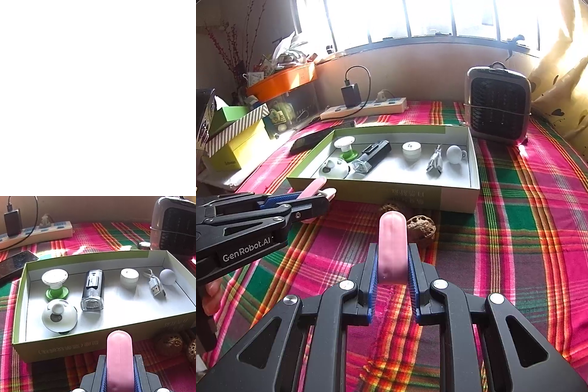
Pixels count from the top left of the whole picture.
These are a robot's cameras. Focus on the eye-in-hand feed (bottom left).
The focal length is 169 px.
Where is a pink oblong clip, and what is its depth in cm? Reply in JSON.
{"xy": [119, 347], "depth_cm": 11.2}
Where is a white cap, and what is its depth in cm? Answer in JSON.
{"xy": [129, 277], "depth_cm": 23.4}
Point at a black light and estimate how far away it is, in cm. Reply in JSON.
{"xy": [93, 290], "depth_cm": 20.4}
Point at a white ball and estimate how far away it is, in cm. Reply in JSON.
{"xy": [167, 276], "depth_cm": 25.1}
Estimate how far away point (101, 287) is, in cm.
21.3
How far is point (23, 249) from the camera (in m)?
0.325
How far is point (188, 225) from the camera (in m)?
0.277
